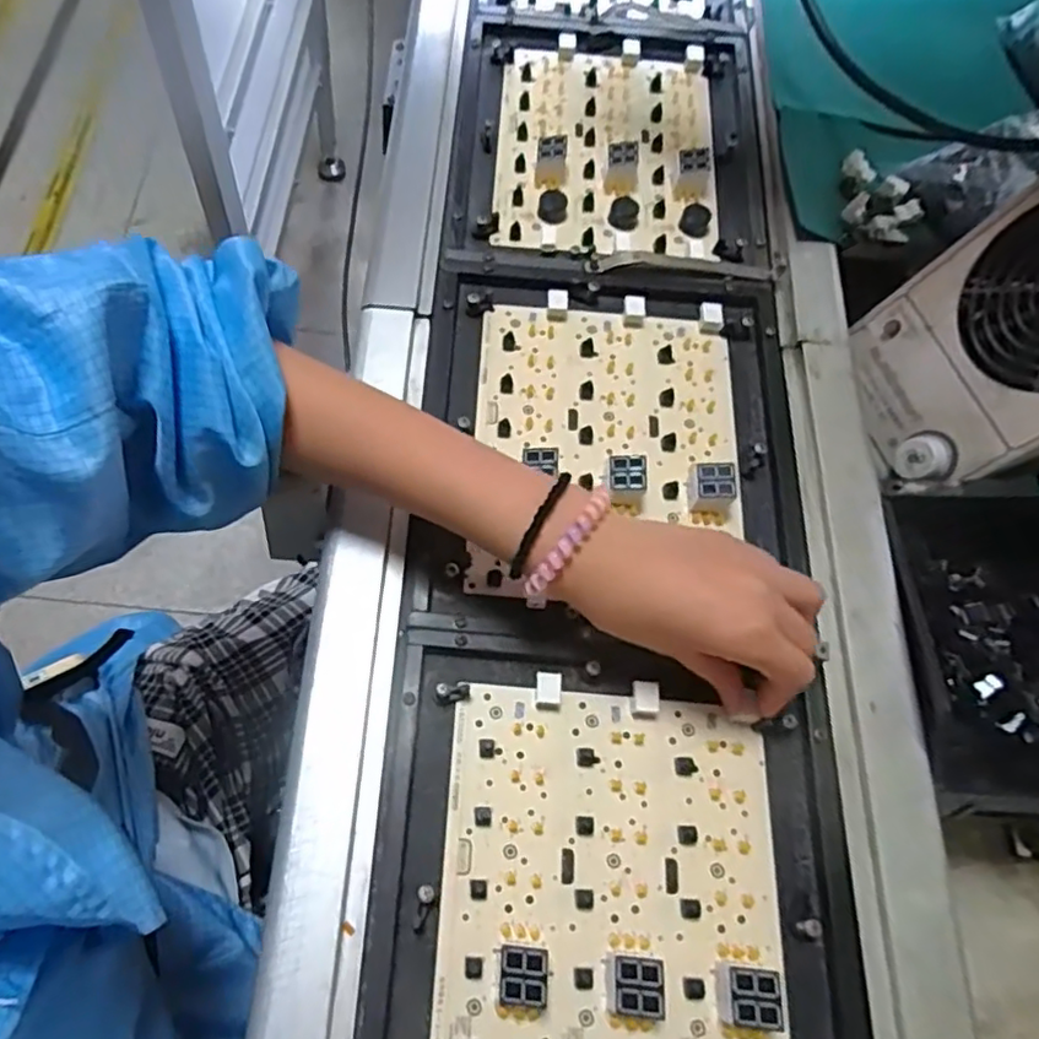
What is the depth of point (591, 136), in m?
0.531
